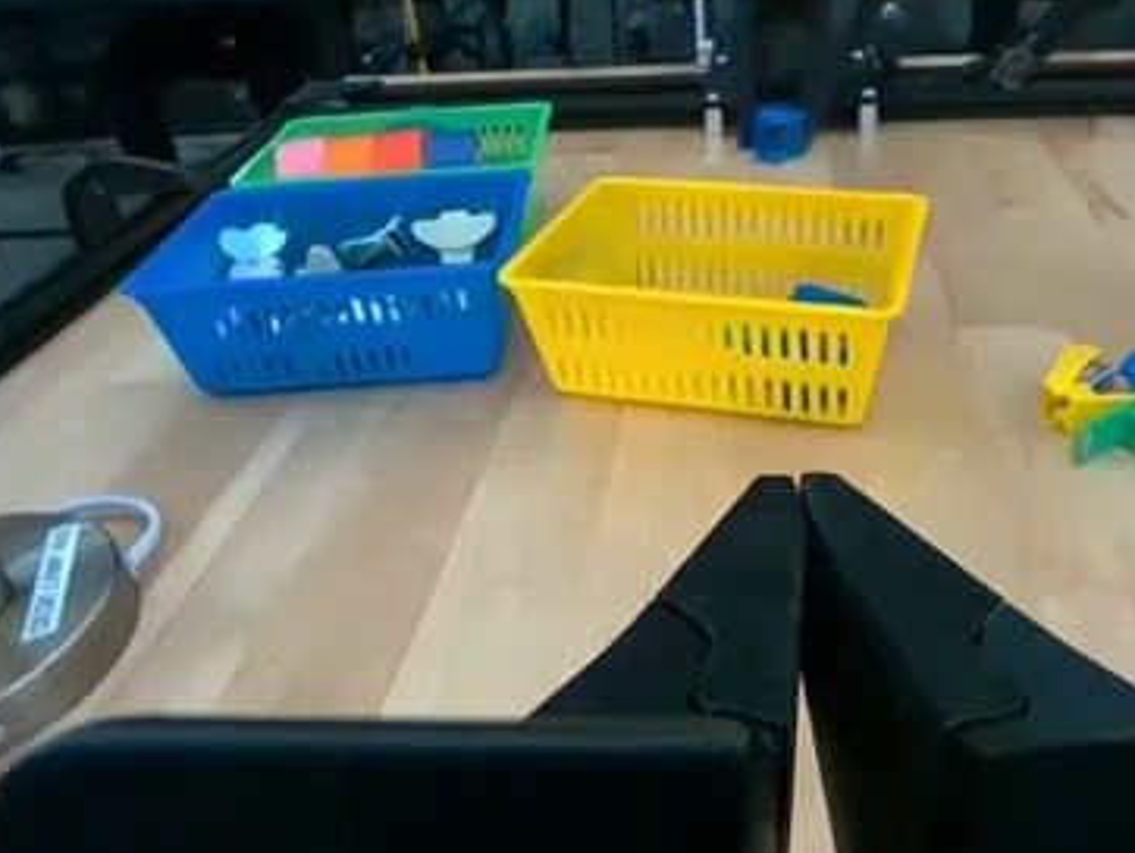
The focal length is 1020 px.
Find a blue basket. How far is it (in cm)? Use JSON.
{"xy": [406, 321], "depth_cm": 40.8}
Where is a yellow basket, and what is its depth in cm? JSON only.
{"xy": [697, 268], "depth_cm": 48.1}
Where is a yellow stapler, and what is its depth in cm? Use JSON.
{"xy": [1080, 406], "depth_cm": 36.4}
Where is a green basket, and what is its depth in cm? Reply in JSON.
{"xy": [509, 127], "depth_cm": 58.4}
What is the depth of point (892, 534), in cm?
8.8
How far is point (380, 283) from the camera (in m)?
0.397
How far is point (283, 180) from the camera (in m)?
0.487
